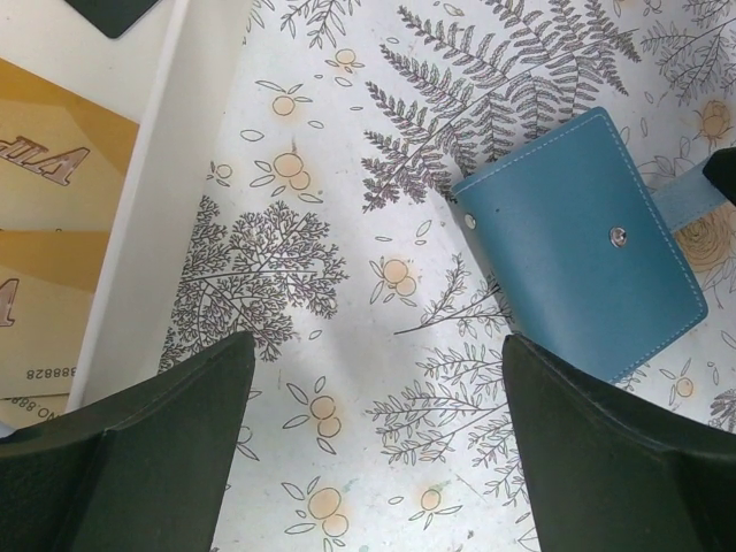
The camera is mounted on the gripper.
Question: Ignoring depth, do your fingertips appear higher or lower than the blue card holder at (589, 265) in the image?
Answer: In the image, the fingertips appear lower than the blue card holder at (589, 265).

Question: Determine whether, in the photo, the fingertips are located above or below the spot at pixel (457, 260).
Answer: In the photo, the fingertips are below the spot at pixel (457, 260).

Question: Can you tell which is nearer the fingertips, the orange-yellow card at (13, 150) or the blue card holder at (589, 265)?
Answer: The blue card holder, it's closer.

